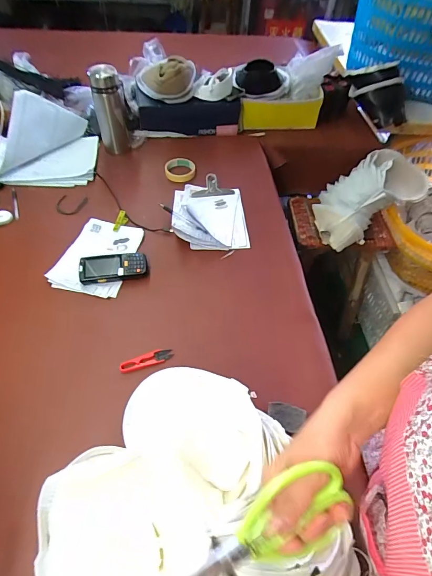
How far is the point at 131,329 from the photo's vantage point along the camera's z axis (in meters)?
0.699

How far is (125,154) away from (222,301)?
2.077ft

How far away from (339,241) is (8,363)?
903 millimetres

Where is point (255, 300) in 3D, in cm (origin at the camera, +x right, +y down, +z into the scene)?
(8.3, 2.7, 73.7)

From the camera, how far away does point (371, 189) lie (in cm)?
104.3

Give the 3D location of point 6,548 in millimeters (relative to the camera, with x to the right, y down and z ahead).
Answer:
(-295, 367, 491)

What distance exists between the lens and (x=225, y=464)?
1.548 ft

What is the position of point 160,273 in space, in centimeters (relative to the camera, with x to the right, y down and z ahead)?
(-12.3, -3.3, 77.5)

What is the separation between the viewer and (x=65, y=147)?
107.3cm

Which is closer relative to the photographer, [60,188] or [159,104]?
[60,188]

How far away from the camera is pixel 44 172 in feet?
3.286

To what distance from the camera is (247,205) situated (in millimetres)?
970

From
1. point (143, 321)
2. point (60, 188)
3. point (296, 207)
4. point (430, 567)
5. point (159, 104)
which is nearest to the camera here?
point (430, 567)

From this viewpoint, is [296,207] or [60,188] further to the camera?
[296,207]

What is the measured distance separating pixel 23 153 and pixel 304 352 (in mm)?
941

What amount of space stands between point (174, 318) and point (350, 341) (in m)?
0.975

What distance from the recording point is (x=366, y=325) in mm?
1397

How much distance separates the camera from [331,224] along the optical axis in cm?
105.8

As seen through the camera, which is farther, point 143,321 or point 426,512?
point 143,321

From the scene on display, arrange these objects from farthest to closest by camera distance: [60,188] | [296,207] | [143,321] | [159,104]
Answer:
[296,207]
[159,104]
[60,188]
[143,321]

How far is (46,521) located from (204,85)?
3.631 feet

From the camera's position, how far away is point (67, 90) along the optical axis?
3.917 feet

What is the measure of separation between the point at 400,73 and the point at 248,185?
0.577m
